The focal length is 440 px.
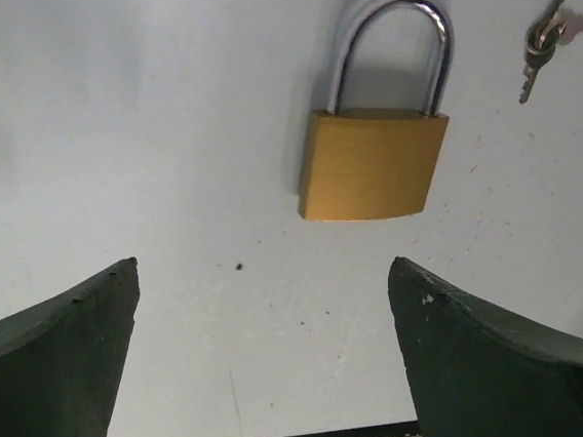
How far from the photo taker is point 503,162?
25.1cm

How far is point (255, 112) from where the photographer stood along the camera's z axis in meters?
0.187

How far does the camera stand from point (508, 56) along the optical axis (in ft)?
0.708

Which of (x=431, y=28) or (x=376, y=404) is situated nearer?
(x=431, y=28)

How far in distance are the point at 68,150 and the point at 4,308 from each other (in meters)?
0.084

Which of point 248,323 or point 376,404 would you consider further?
point 376,404

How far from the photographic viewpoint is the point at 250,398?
283mm

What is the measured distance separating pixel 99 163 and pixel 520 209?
0.791 ft

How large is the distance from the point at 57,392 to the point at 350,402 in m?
0.269

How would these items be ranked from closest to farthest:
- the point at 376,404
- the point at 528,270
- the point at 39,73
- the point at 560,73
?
the point at 39,73 < the point at 560,73 < the point at 528,270 < the point at 376,404

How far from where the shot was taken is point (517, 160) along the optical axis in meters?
0.254

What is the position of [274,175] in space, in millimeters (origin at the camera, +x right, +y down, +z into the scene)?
(-8, -20, 206)

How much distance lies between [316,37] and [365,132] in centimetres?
4.4

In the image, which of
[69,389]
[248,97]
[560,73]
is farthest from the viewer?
[560,73]

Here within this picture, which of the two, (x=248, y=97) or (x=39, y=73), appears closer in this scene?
(x=39, y=73)

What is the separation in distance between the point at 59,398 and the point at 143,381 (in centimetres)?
16.7

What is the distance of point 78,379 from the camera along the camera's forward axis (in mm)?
99

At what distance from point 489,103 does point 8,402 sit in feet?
0.758

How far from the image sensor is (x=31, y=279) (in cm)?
19.0

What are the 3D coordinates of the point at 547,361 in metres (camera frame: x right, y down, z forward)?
(0.039, 0.022, 0.069)

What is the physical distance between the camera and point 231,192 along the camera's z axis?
20.2cm

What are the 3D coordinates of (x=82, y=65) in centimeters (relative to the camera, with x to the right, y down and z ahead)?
(-7.6, -5.6, 15.5)

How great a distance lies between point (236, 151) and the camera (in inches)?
7.58
